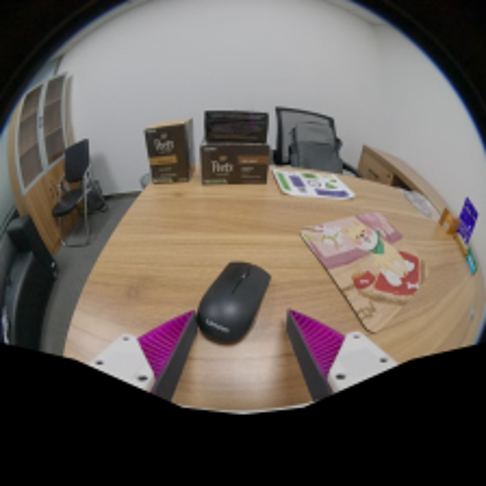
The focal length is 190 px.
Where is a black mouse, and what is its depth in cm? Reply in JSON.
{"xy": [228, 309], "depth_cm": 17.5}
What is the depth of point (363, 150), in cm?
109.7
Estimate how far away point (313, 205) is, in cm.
37.4
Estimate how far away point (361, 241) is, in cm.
29.8
